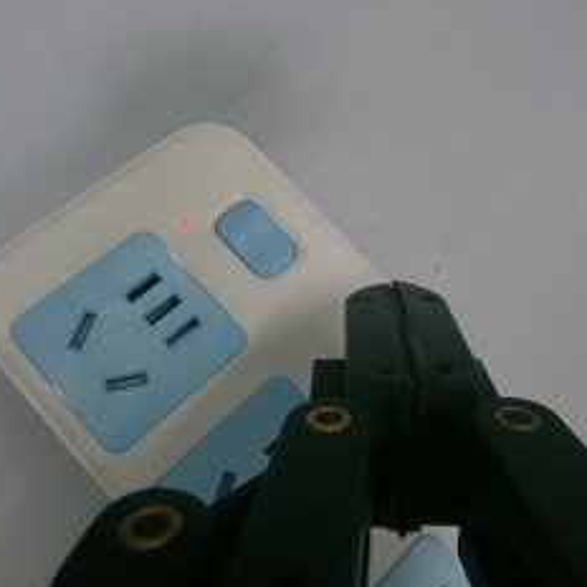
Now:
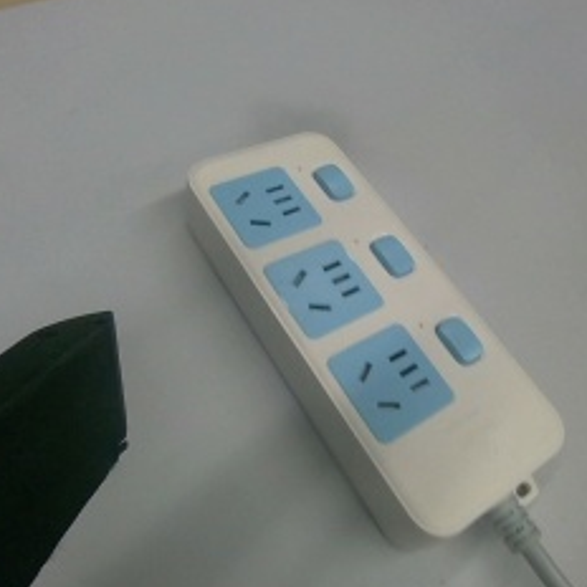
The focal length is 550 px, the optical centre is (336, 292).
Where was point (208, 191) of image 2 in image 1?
[9, 333]
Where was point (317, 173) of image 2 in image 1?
[222, 225]
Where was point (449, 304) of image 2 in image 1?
hidden
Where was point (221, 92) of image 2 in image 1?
[38, 39]
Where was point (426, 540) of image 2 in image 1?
out of view
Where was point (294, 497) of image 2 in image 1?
out of view
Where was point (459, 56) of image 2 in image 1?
out of view
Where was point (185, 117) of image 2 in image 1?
out of view
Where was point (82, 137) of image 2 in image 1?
out of view
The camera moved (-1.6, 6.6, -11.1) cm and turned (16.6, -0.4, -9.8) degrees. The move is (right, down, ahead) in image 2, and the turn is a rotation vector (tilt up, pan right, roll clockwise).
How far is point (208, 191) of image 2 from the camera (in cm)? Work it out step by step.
In image 1: (9, 333)
Lens distortion: small
Corrected for the turn = (9, 333) rotated by (-16.6, 0.4, 9.8) degrees = (-19, 439)
Shift in y = 439 - 191 = 248 px
Pixels from centre = 439 - 292 = 147 px
Depth = (focal length · move down - pixels from centre · move ahead) / shift = (550 · 6.6 - 147 · (-11.1)) / 248 = (3630 - (-1631.7)) / 248 = 5261.7 / 248 = 21.2 cm
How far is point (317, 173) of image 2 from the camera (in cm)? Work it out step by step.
In image 1: (222, 225)
Lens distortion: small
Corrected for the turn = (222, 225) rotated by (-16.6, 0.4, 9.8) degrees = (225, 366)
Shift in y = 366 - 173 = 193 px
Pixels from centre = 366 - 292 = 74 px
Depth = (focal length · move down - pixels from centre · move ahead) / shift = (550 · 6.6 - 74 · (-11.1)) / 193 = (3630 - (-821.4)) / 193 = 4451.4 / 193 = 23.1 cm
